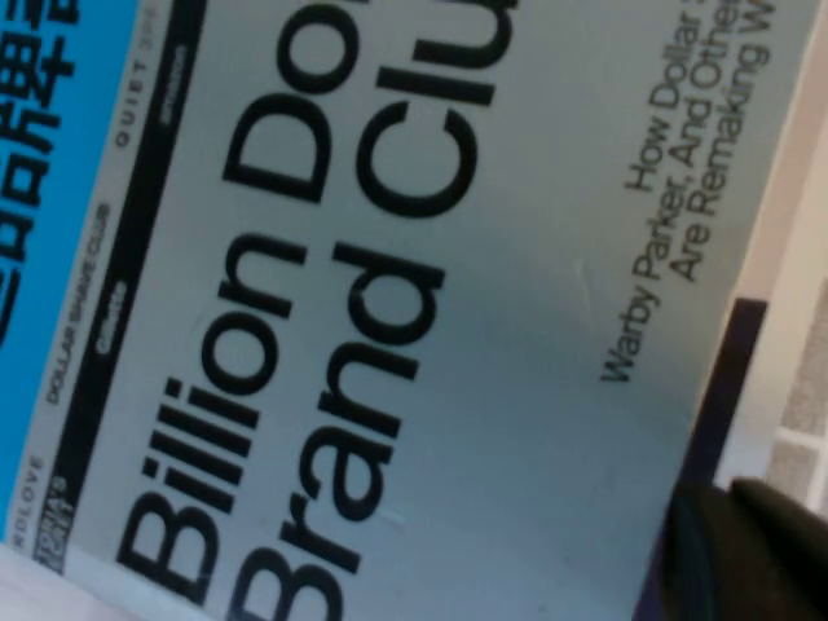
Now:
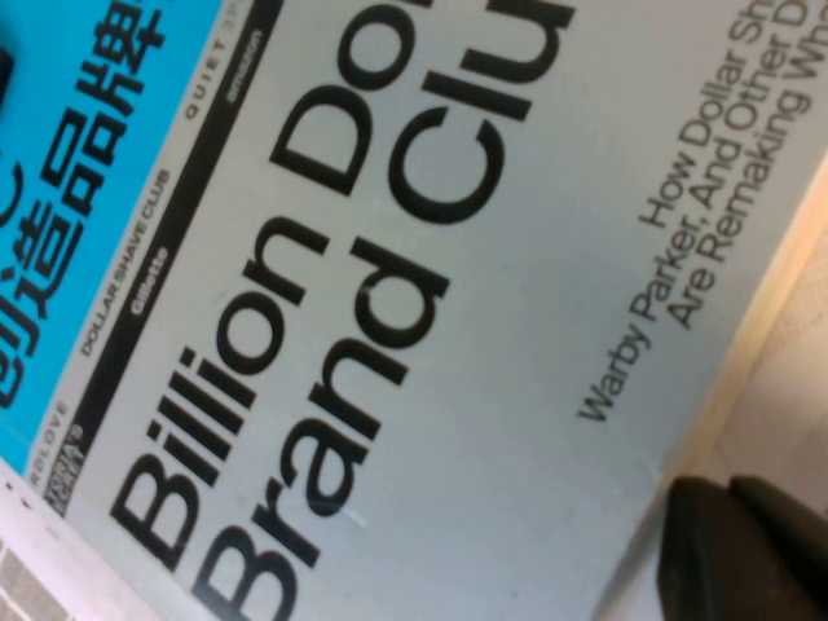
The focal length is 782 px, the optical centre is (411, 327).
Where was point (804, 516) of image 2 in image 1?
on the gripper
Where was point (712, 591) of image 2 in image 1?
on the gripper
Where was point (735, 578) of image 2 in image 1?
on the gripper
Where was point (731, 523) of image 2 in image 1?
on the gripper
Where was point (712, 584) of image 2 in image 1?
on the gripper
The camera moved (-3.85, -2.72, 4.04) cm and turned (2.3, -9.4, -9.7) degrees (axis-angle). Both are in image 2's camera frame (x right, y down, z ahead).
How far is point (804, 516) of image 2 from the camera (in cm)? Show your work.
Same point in image 1: it moves with the camera, so can't triangulate
Estimated depth ≈ 10.1 cm
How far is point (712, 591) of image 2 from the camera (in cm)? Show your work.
Same point in image 1: it moves with the camera, so can't triangulate
Estimated depth ≈ 8.8 cm
